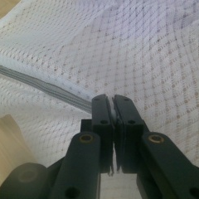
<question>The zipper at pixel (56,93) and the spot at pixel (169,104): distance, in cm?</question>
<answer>8.8 centimetres</answer>
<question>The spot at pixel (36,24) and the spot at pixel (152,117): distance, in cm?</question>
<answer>17.8 centimetres</answer>
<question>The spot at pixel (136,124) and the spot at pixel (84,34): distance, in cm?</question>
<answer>13.7 centimetres</answer>
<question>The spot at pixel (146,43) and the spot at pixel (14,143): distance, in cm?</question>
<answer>19.7 centimetres</answer>
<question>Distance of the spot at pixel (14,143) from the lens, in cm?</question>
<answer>23.0 centimetres</answer>
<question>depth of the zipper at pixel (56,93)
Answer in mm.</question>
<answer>151 millimetres</answer>
